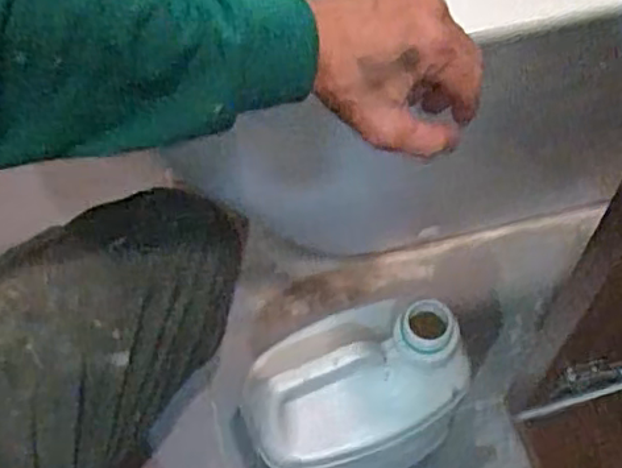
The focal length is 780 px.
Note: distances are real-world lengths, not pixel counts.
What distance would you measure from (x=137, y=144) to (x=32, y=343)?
0.204m

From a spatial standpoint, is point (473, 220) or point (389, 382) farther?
point (473, 220)

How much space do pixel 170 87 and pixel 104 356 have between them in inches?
9.52

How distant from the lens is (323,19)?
0.450 m

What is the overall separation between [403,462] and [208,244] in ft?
0.887

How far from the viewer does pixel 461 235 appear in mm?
878

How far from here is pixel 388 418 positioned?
587mm

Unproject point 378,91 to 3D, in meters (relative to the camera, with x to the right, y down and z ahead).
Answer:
(0.040, -0.083, 0.455)

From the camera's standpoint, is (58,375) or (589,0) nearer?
(589,0)

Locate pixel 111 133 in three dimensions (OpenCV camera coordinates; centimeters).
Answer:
(-10.9, -5.5, 44.1)

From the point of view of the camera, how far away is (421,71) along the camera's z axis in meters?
0.438

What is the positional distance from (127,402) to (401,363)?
0.205 meters

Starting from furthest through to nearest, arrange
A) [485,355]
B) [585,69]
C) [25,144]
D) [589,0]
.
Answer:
[485,355] → [585,69] → [589,0] → [25,144]

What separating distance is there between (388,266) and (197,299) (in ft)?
0.949

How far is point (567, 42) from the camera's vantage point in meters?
0.599

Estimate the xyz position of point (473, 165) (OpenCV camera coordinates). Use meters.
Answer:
(0.158, -0.067, 0.750)

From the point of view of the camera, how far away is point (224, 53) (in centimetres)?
42.6

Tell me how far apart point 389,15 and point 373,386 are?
0.918ft

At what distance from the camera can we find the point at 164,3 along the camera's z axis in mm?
405

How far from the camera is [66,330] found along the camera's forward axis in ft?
1.919

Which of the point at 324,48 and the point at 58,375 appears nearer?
the point at 324,48

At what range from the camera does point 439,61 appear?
43.3cm

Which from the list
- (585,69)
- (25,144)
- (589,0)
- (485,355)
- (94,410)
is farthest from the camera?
(485,355)
